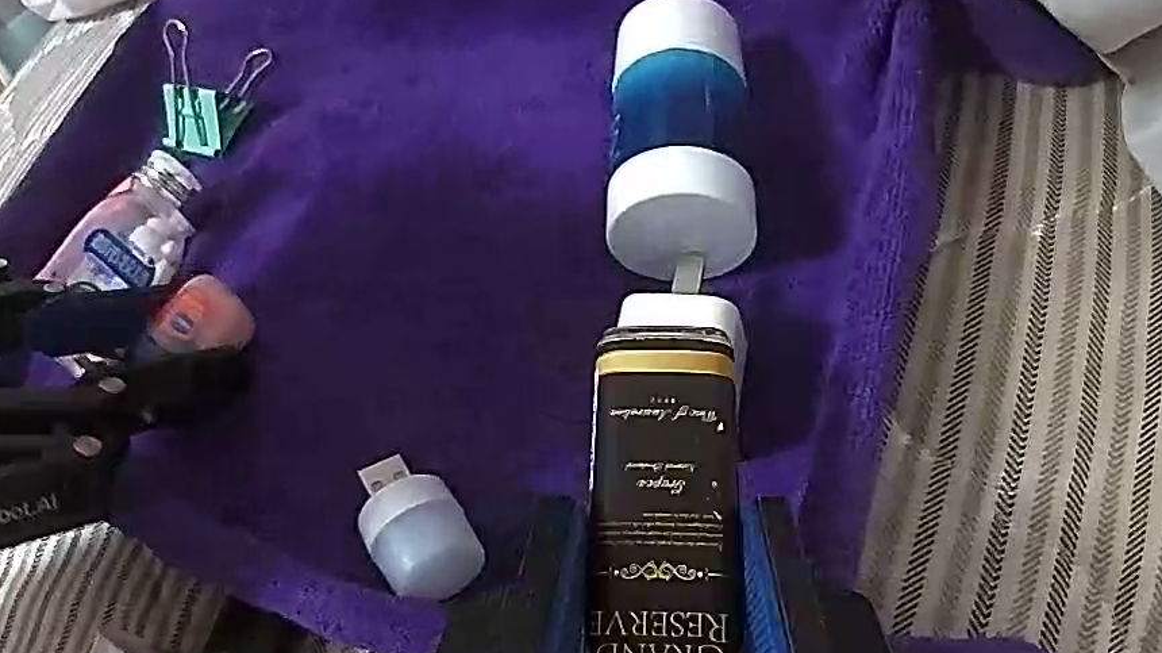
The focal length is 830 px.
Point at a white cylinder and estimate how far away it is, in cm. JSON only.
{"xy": [681, 203], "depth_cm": 18.4}
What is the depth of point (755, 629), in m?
0.10
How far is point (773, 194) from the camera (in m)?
0.22
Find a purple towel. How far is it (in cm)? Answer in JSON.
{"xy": [403, 215], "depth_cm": 24.5}
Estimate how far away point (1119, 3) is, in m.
0.15
